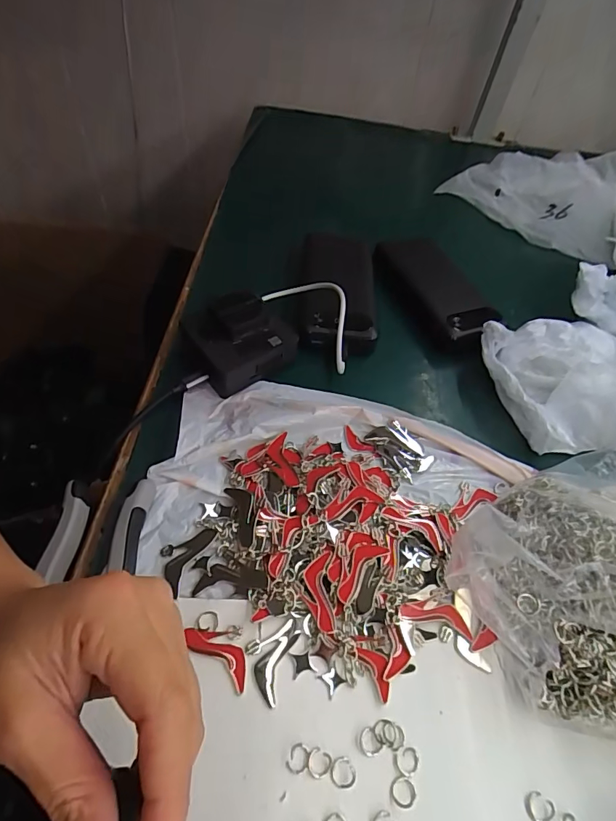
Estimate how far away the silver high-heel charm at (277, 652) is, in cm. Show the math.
Opposite edges: (309, 615), (264, 703)
Physical size ≈ 5.7 cm
Size in pixels = √((309 − 264)² + (703 − 615)²) = 99 px
Focal length ≈ 450 px
Depth = focal length × physical size ÷ size in pixels = 450 × 5.7 ÷ 99 = 25.9 cm
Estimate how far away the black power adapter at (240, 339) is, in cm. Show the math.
Opposite edges: (203, 373), (291, 327)
Physical size ≈ 8.3 cm
Size in pixels = √((291 − 203)² + (373 − 327)²) = 99 px
Depth = focal length × physical size ÷ size in pixels = 450 × 8.3 ÷ 99 = 37.7 cm
